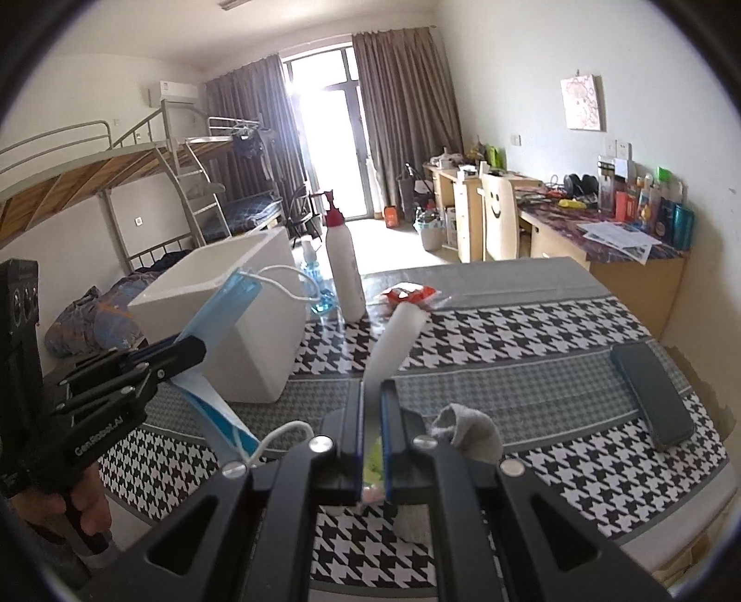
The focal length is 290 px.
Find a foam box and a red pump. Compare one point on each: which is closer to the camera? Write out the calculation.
Foam box: at (260, 343), depth ≈ 28.8 cm
Red pump: at (343, 273), depth ≈ 39.4 cm
Compare the depths: 28.8 < 39.4
Answer: foam box
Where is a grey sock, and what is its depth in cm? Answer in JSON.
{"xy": [468, 431], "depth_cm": 19.7}
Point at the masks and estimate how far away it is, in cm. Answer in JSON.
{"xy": [222, 306], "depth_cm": 17.1}
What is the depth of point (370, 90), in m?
2.781
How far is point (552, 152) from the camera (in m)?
1.259
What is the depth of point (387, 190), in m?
3.455
